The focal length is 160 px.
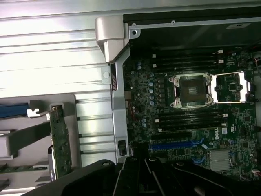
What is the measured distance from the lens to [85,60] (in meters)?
0.37

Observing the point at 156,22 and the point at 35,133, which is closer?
the point at 156,22

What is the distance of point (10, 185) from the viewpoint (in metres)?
0.37

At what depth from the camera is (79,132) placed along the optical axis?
1.220ft

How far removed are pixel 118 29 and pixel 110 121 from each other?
22.0cm

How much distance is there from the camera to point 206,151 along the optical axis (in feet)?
1.18

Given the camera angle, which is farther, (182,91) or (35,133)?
(182,91)

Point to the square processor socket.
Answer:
(192,92)

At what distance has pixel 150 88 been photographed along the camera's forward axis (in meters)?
0.35

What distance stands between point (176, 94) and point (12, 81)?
37.4 cm

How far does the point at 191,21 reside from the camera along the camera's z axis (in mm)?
204

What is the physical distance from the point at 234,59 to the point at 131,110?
10.17 inches

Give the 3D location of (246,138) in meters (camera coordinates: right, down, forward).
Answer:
(0.264, 0.087, 0.360)

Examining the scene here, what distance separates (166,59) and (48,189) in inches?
12.76

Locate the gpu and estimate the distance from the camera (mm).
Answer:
(60, 143), 311 mm

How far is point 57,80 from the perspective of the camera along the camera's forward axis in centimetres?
36.8

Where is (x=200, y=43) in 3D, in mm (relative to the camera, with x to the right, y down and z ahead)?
(143, -114, 322)

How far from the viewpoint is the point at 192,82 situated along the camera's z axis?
35.2 cm
